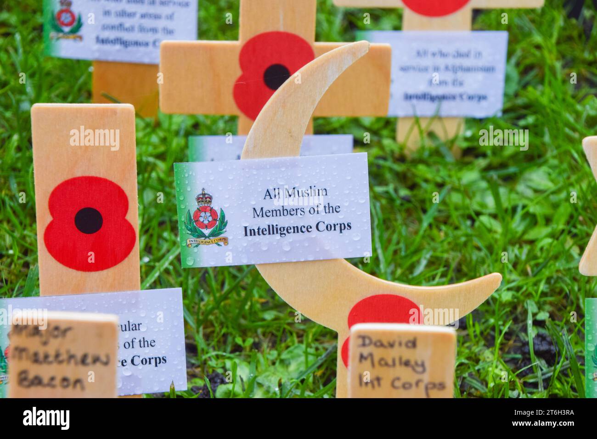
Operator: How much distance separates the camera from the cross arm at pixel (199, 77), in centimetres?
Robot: Roughly 32.2 centimetres.
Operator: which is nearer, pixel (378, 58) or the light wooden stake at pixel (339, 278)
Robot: That would be the light wooden stake at pixel (339, 278).
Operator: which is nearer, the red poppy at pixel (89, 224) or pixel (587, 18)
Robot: That would be the red poppy at pixel (89, 224).
